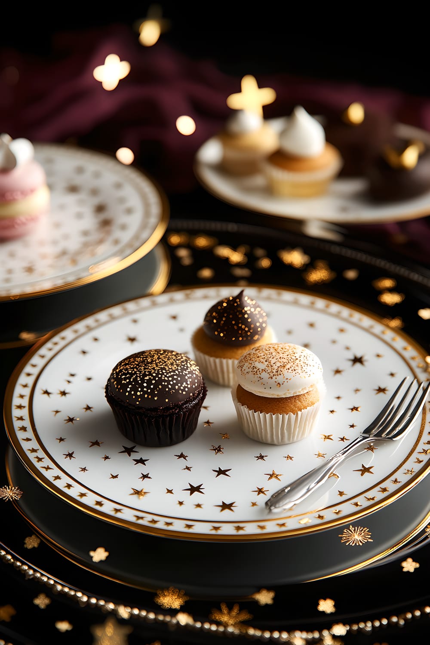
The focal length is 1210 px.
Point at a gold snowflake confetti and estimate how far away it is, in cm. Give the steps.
Location: (231, 616)
Edges: (211, 612), (249, 619)
Apparent size = √((249 − 211)² + (619 − 612)²) = 39 px
Actual size ≈ 1.6 cm
Depth = focal length × actual size ÷ apparent size = 1210 × 1.6 ÷ 39 = 49.6 cm
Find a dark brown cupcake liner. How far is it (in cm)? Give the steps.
Location: (157, 422)
Edges: (117, 424), (198, 420)
Apparent size = √((198 − 117)² + (424 − 420)²) = 81 px
Actual size ≈ 3.8 cm
Depth = focal length × actual size ÷ apparent size = 1210 × 3.8 ÷ 81 = 56.8 cm
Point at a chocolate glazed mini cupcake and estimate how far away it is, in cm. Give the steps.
Location: (155, 397)
Edges: (136, 352), (177, 442)
Apparent size = √((177 − 136)² + (442 − 352)²) = 99 px
Actual size ≈ 4.6 cm
Depth = focal length × actual size ÷ apparent size = 1210 × 4.6 ÷ 99 = 56.2 cm
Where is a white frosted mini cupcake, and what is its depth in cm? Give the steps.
Location: (277, 393)
Edges: (272, 443), (284, 344)
Apparent size = √((284 − 272)² + (443 − 344)²) = 100 px
Actual size ≈ 4.6 cm
Depth = focal length × actual size ÷ apparent size = 1210 × 4.6 ÷ 100 = 55.7 cm
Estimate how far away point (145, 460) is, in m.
0.557
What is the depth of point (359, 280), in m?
0.725
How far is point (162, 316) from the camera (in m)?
0.648
